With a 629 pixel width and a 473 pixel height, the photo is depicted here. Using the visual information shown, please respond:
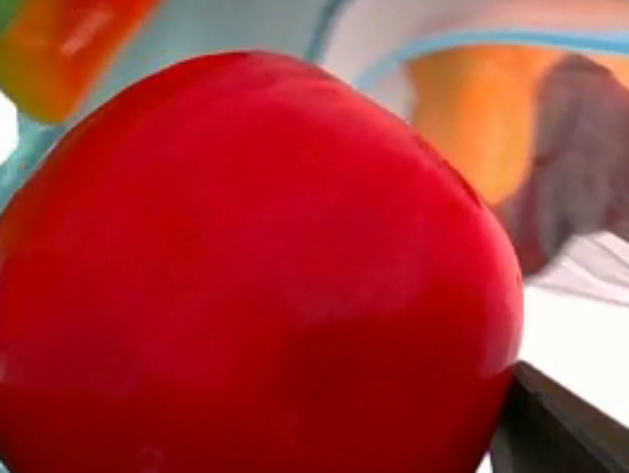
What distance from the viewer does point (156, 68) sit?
11.96 inches

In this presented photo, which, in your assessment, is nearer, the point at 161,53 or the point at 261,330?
the point at 261,330

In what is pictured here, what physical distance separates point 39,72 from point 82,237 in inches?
5.91

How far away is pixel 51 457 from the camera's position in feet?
0.36

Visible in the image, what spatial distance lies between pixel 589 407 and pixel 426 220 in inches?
1.24

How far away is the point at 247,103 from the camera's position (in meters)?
0.12

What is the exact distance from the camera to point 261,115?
11.7cm

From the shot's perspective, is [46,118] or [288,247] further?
[46,118]

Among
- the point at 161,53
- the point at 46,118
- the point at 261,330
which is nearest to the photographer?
the point at 261,330

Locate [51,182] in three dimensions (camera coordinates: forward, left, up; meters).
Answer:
(0.115, 0.033, 0.007)

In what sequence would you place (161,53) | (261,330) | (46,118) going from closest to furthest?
(261,330)
(46,118)
(161,53)

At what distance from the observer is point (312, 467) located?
108 mm

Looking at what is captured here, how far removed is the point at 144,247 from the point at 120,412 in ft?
0.06

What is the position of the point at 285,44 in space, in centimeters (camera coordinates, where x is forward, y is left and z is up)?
(23.9, 0.8, 4.9)

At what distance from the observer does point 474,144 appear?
0.710 ft

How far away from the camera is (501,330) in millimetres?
124

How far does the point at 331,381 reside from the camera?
0.11m

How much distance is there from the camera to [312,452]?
10.8 centimetres

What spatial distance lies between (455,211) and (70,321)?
0.05 meters

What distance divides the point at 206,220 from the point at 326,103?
2.4cm

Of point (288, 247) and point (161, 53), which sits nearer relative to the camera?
point (288, 247)

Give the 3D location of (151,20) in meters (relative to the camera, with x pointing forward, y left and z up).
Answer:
(0.297, 0.052, 0.069)
